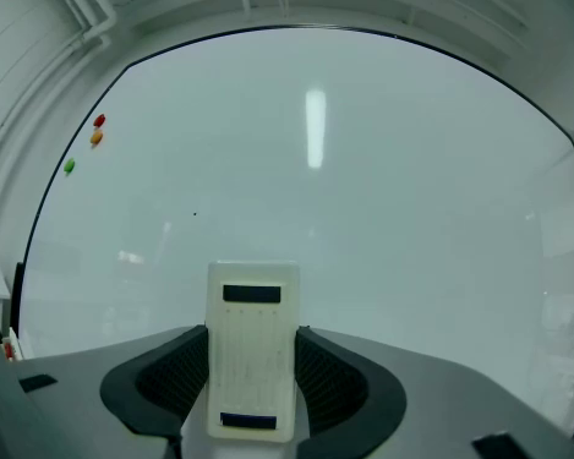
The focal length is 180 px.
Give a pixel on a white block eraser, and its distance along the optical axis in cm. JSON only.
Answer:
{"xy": [252, 350], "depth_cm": 8.6}

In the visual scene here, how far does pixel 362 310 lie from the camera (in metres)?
0.118

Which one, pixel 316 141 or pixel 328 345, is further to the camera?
pixel 316 141

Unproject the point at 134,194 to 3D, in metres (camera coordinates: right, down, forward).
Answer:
(-0.164, -0.040, 0.159)

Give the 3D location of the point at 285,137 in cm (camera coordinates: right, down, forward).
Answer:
(0.0, -8.5, 16.3)

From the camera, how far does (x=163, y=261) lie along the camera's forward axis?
0.442 feet

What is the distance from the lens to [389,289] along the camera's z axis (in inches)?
4.76

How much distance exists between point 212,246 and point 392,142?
0.604 feet

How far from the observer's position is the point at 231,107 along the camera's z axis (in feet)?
0.602

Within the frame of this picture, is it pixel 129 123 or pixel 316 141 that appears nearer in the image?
pixel 316 141

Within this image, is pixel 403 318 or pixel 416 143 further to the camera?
pixel 416 143

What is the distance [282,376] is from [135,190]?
219 millimetres

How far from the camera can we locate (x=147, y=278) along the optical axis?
0.429 feet

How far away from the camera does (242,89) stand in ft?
0.631

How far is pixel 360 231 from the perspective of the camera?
13.4 centimetres

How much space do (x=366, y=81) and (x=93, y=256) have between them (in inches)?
14.95

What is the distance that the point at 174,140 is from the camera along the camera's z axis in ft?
0.578

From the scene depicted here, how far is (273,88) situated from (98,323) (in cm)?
32.6
